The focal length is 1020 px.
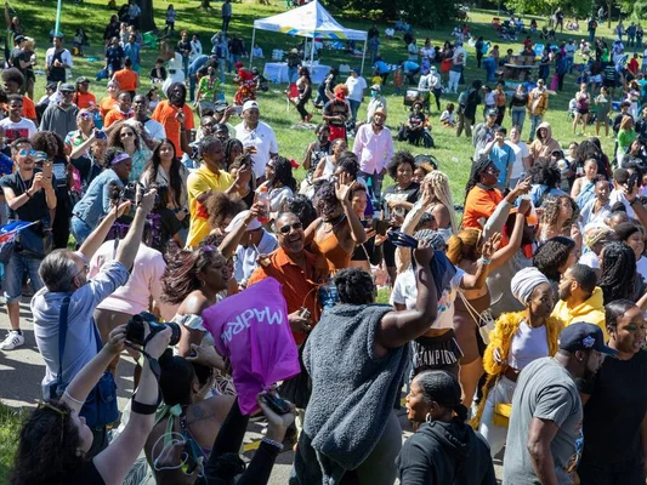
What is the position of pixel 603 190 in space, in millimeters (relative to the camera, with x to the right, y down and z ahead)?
(2789, -513, 10178)

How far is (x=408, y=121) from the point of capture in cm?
2295

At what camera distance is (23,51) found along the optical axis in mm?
20675

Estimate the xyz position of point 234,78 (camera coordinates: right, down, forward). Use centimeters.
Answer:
(-257, -477, 2967)

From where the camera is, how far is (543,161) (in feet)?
38.3

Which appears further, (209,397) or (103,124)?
(103,124)

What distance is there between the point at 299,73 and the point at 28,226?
18.8m

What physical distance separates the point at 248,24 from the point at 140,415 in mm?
39414

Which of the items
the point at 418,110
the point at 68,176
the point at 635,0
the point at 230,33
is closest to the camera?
the point at 68,176

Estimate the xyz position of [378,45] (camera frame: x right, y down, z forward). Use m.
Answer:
(2.01, -7.25, 37.59)

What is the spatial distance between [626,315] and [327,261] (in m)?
2.43

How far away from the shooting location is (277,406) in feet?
14.3

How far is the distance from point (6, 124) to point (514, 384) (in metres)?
7.57

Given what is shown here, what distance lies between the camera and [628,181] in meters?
9.69

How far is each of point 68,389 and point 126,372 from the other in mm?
3953

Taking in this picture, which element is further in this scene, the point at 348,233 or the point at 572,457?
the point at 348,233

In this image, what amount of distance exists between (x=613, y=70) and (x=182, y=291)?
3133 cm

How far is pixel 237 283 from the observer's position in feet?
26.2

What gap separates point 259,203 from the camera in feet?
24.9

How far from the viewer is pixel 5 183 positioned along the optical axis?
29.5 feet

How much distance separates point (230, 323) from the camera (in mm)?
5293

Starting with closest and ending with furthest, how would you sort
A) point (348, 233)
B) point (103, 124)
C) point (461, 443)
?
point (461, 443) → point (348, 233) → point (103, 124)

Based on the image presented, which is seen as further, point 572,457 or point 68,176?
point 68,176
